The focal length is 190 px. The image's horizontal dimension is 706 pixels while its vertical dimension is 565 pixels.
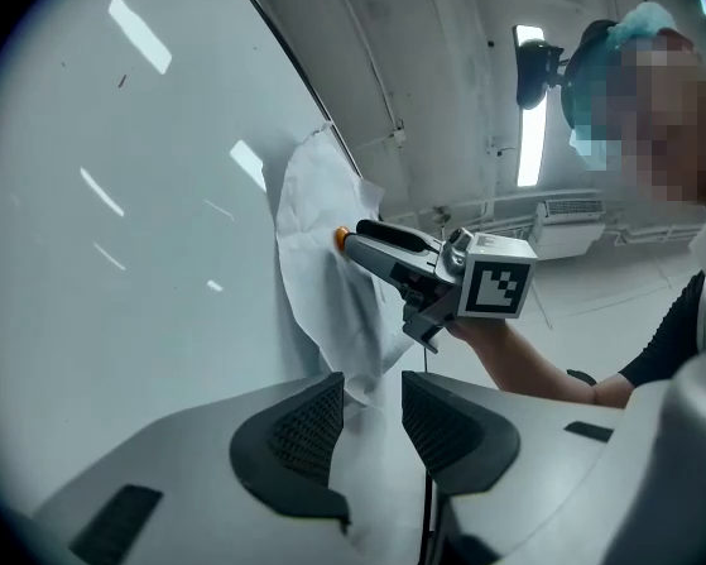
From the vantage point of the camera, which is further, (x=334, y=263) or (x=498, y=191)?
(x=498, y=191)

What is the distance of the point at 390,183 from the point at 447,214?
62.0cm

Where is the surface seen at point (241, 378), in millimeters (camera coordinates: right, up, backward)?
(-63, -53, -94)

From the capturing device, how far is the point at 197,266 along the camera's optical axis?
85mm

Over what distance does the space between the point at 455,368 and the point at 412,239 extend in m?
2.089

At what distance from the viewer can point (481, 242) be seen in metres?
0.159

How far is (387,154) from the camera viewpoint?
1459 millimetres

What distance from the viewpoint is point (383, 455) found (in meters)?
0.210

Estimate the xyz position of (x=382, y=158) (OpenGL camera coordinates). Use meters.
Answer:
(0.238, 1.100, -1.493)

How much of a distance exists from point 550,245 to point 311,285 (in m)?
2.790

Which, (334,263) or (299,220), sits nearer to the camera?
(299,220)

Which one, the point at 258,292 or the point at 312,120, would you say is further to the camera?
the point at 312,120

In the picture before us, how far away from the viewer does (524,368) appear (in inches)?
6.31

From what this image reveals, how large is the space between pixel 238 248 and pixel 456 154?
6.580 feet

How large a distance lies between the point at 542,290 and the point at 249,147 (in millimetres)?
2888

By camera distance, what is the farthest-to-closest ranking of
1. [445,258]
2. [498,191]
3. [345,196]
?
[498,191], [345,196], [445,258]

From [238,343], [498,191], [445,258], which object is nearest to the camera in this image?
[238,343]

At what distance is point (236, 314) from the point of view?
0.101 m

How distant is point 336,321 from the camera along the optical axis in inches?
7.08

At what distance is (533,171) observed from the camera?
3.267 feet

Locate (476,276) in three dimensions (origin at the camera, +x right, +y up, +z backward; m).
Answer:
(0.104, 0.005, -0.141)

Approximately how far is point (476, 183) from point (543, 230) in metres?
0.947

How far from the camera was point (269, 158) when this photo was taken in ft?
0.451
